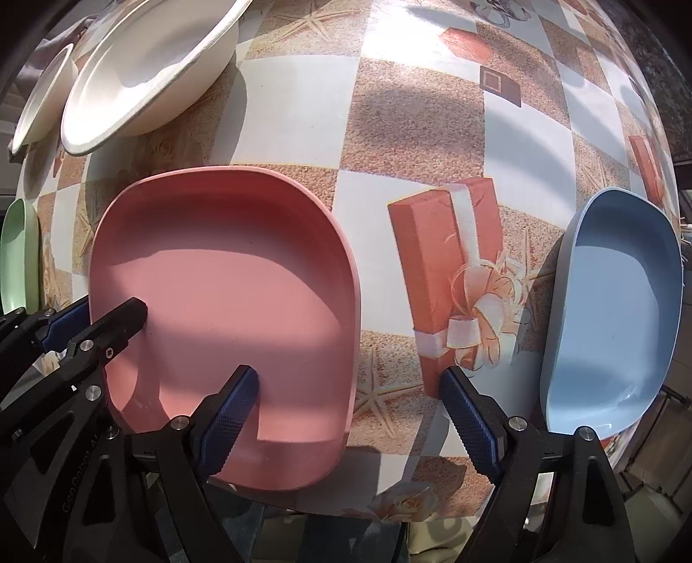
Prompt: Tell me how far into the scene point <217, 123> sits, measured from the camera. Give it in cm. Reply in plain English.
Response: That's 11.4 cm.

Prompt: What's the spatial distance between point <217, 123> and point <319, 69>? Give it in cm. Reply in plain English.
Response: I'd say 6.4 cm.

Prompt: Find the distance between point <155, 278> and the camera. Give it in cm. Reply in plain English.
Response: Roughly 12.8 cm from the viewpoint.

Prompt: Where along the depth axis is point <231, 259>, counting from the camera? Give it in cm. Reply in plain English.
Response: 13.1 cm, roughly.

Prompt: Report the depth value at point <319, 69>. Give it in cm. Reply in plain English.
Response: The depth is 10.7 cm.

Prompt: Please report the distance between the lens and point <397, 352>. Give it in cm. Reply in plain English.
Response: Roughly 13.9 cm.

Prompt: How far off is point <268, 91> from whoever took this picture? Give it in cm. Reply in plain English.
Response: It's roughly 11.0 cm from the lens.

